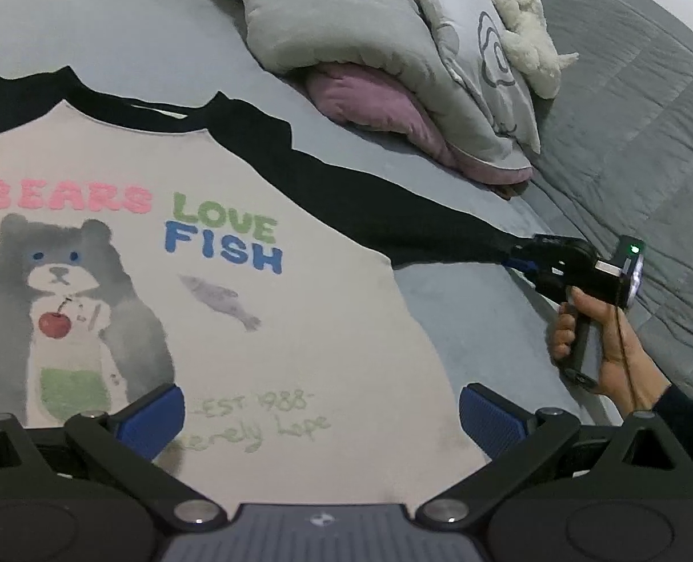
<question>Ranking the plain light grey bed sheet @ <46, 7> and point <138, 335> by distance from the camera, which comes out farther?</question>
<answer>plain light grey bed sheet @ <46, 7></answer>
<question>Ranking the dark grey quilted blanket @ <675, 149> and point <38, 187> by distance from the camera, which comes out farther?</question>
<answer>dark grey quilted blanket @ <675, 149></answer>
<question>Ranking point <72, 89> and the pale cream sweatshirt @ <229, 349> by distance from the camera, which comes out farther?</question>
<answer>point <72, 89></answer>
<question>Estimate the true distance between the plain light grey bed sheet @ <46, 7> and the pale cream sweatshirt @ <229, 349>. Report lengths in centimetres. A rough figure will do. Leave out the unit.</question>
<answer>52</answer>
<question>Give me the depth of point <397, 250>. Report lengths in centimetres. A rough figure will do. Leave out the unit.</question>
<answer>38</answer>
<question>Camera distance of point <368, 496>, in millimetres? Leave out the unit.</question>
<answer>189</answer>
